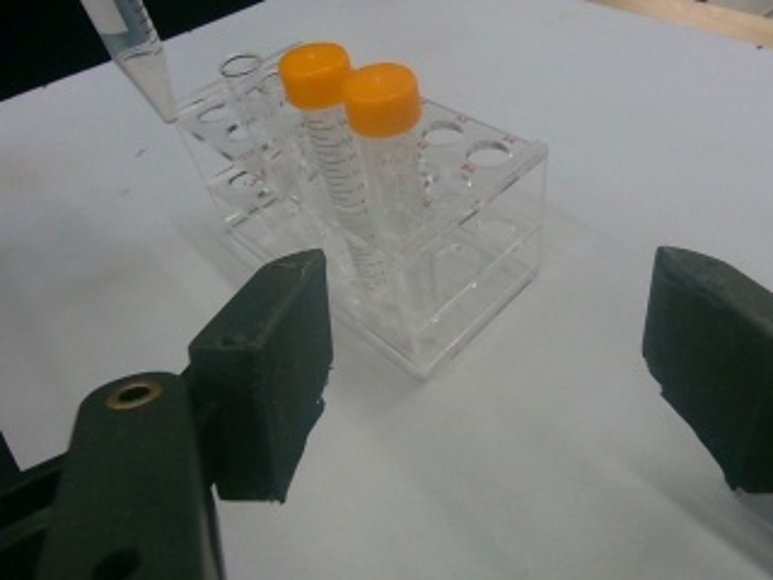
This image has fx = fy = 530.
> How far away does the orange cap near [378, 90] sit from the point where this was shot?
14cm
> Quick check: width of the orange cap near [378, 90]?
2cm
